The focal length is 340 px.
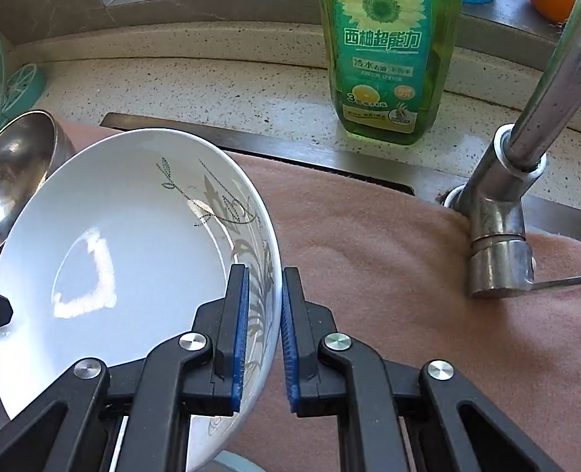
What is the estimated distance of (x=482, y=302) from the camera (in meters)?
0.18

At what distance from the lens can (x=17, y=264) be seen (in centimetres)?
15.3

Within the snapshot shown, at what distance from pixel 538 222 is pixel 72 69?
620mm

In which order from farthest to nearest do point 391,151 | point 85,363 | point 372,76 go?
point 391,151 > point 372,76 > point 85,363

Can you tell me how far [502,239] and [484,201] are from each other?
27 mm

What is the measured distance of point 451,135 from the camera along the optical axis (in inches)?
10.50

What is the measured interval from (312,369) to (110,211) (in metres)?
0.15

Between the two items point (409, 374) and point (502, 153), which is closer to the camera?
point (409, 374)

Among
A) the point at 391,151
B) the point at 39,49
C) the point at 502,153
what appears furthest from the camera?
the point at 39,49

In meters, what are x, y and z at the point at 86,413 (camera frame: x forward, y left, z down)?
(0.054, 0.041, 0.039)

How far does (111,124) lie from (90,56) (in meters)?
0.17

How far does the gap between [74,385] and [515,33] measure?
0.34 m

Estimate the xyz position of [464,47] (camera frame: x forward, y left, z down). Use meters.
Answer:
(0.236, -0.159, -0.158)

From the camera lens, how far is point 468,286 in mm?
188

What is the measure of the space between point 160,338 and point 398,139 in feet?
0.74

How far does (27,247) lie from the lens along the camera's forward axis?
0.519 feet

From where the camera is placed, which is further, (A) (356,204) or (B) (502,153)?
(A) (356,204)

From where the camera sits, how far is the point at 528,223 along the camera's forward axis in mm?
218

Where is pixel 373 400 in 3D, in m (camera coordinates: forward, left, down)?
(0.063, -0.018, 0.035)

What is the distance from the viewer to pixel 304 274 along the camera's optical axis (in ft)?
0.71

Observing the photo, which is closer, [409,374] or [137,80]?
[409,374]

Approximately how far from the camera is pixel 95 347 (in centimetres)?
15.1

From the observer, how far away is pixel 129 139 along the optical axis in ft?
0.53
